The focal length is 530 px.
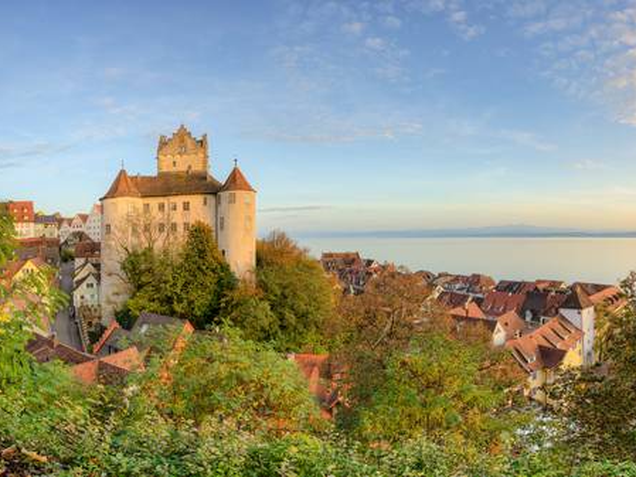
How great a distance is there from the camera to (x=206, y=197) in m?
42.0

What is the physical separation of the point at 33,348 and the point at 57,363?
1744 centimetres

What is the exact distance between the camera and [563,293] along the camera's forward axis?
5789cm

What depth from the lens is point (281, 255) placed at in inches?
1604

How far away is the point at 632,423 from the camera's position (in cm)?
1058

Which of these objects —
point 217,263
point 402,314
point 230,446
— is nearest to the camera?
point 230,446

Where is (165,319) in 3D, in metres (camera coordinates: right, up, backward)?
(-9.44, -5.01, -33.20)

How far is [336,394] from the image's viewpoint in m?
19.1

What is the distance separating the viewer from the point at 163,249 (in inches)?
1587

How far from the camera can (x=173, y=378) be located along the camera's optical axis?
10765 millimetres

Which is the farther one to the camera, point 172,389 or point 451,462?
point 172,389

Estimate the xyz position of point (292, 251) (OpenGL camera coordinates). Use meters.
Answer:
(-2.04, -1.05, -42.94)

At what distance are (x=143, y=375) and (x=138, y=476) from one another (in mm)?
5790

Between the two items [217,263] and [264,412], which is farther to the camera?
[217,263]

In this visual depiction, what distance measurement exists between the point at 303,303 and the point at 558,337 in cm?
2086

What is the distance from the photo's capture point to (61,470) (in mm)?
4965

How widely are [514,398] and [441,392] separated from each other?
3.60m

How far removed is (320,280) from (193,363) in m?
26.6

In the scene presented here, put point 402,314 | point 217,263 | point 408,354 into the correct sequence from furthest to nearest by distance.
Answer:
point 217,263 → point 402,314 → point 408,354

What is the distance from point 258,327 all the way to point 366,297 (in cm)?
686

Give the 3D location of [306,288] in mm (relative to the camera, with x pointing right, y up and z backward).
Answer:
(-757, -3421, -36324)

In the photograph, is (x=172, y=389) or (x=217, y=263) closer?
(x=172, y=389)

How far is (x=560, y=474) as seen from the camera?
6374 millimetres
